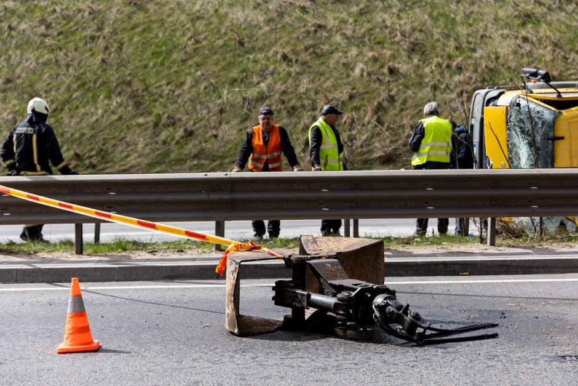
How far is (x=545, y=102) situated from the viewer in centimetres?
2075

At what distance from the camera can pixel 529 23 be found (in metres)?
47.2

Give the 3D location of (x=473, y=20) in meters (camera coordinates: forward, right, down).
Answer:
(47.50, 5.66, -5.29)

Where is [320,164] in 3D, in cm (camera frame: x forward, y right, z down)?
(2119, 42, -39)

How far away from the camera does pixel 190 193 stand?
16.5 metres

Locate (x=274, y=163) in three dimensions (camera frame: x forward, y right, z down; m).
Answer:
(21.50, -0.20, -0.41)

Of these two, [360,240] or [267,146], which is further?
[267,146]

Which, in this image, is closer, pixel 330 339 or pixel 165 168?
pixel 330 339

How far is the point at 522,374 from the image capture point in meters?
8.56

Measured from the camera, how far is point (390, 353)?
31.3 feet

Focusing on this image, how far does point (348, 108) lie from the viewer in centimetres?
4231

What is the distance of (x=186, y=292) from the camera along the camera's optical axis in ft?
45.4

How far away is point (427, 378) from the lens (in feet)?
27.8

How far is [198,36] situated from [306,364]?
39287mm

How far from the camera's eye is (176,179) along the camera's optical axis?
53.9 feet

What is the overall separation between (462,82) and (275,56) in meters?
6.06

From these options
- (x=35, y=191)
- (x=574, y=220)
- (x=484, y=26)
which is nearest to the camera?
(x=35, y=191)

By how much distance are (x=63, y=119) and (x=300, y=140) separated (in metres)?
7.14

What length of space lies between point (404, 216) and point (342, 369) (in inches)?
314

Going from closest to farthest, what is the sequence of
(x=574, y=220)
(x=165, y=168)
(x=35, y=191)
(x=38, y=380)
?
(x=38, y=380) < (x=35, y=191) < (x=574, y=220) < (x=165, y=168)

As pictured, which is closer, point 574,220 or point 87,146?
point 574,220

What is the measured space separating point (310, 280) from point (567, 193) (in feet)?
21.9

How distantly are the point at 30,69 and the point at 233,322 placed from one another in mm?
37305
